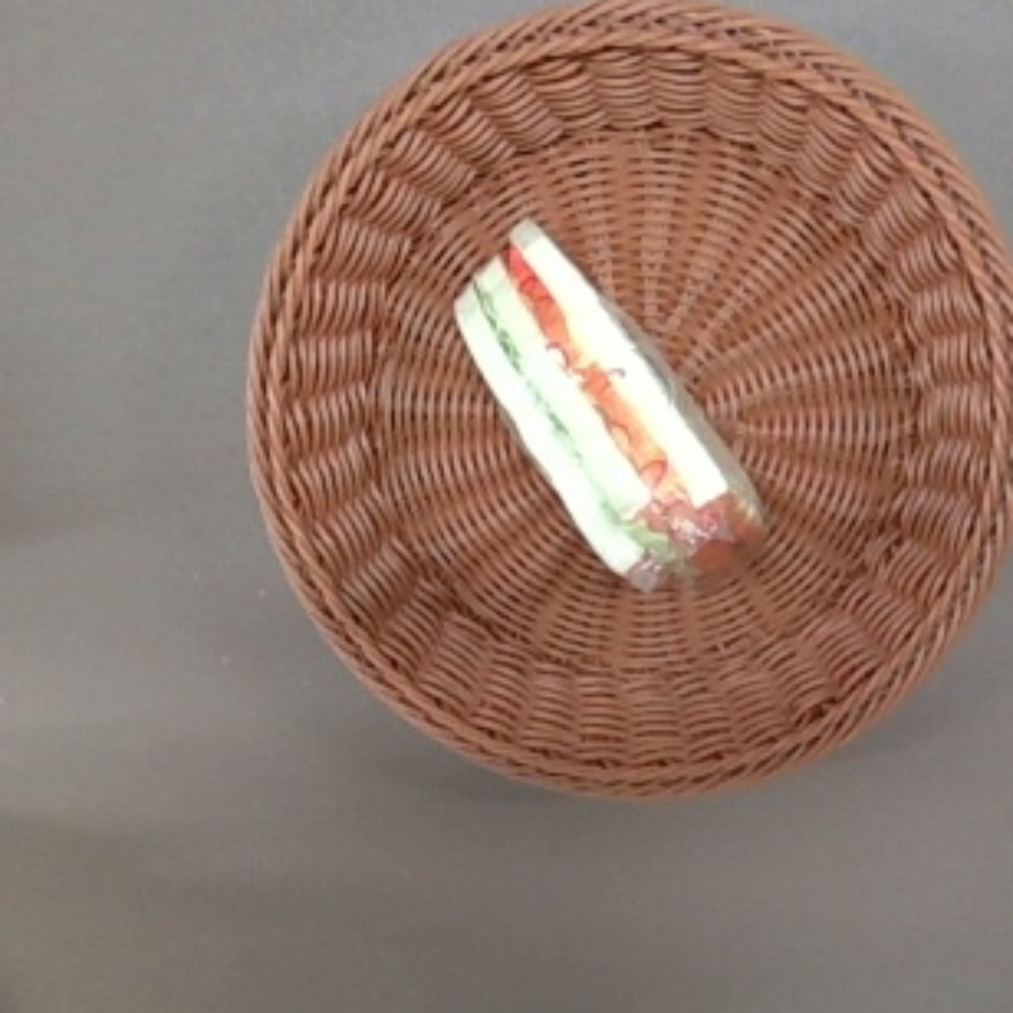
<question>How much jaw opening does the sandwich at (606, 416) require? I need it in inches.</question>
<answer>2.1 inches</answer>
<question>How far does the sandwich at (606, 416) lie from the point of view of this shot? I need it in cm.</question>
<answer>42.7 centimeters</answer>
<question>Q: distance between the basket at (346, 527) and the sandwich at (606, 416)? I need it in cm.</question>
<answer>13.5 centimeters</answer>
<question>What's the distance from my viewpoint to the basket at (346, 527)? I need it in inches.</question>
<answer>19.9 inches</answer>
